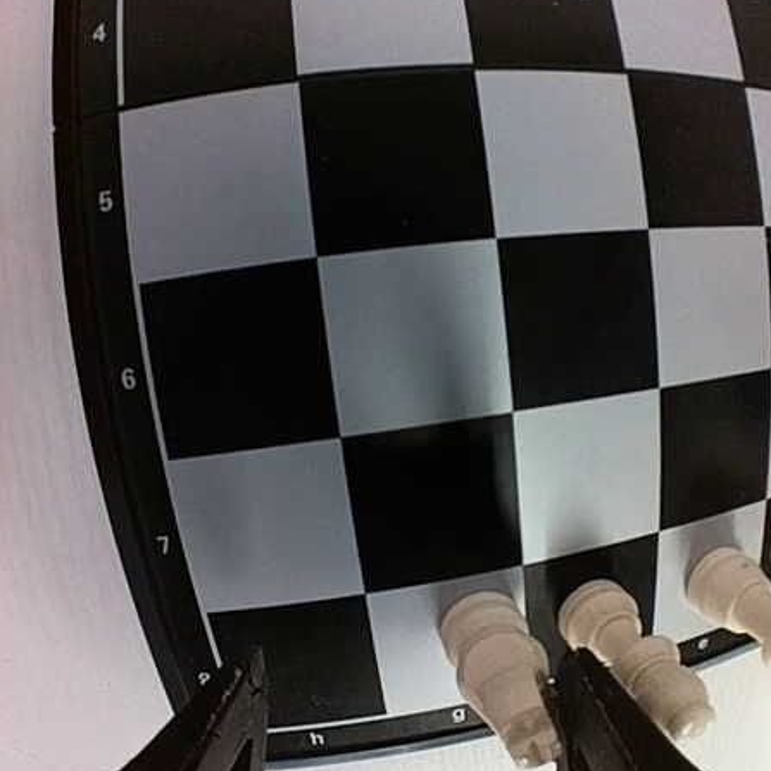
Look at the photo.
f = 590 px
Tell me the horizontal and vertical moves to align the end effector with the board located at (525, 287). Measure in meters.
0.020 to the right, 0.059 up
How much more must the gripper move forward for its fingers to be level with the board located at (525, 287)? Measure in meters.
0.039
